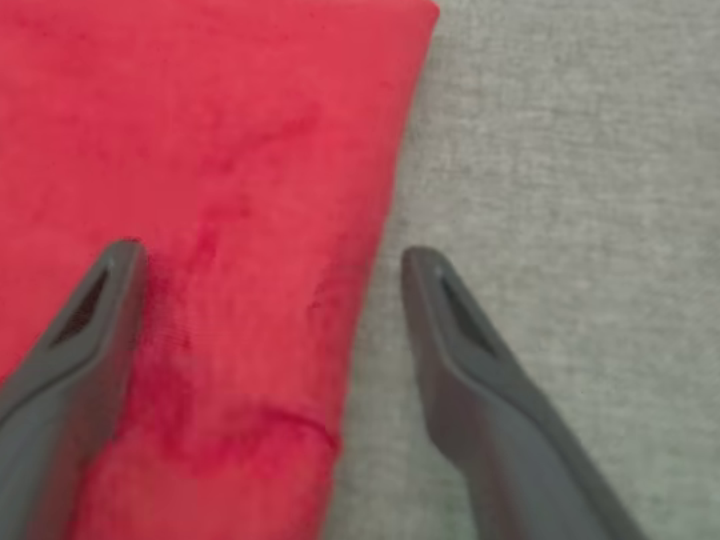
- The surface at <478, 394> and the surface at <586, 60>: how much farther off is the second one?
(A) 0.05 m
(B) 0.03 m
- A
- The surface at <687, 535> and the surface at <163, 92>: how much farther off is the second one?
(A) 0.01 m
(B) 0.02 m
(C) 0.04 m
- B
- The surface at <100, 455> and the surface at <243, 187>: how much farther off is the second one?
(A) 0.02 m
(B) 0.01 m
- A
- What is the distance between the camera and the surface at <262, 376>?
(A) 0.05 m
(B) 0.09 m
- B
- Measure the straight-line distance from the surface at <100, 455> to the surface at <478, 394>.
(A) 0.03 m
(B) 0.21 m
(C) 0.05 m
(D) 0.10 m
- C
